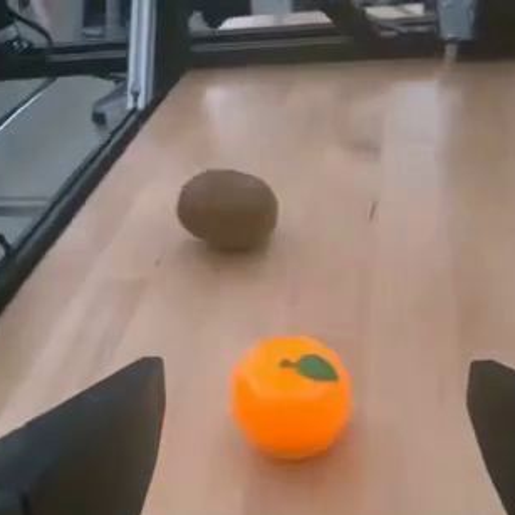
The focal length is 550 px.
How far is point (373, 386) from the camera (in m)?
0.273
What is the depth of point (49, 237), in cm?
41.0
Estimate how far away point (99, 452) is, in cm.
7.4
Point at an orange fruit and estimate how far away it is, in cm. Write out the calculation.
Pixel: (294, 398)
Edges: (291, 336), (291, 460)
Apparent span = 460 - 336 = 124 px
True span ≈ 5.2 cm
Distance from the camera = focal length · true span / apparent span = 550 · 5.2 / 124 = 23.1 cm
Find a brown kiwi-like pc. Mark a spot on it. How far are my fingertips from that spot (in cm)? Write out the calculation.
Where the fingertips would meet: at (324, 388), depth ≈ 10.9 cm
Brown kiwi-like pc: at (225, 205), depth ≈ 34.0 cm
Forward = object depth - fingertip depth = 34.0 - 10.9 = 23.1 cm
Right of the fingertips ≈ -3.9 cm
Down from the fingertips ≈ -7.5 cm
Straight-line distance = √(forward² + right² + down²) = √(23.1² + (-3.9)² + (-7.5)²) = 24.6 cm
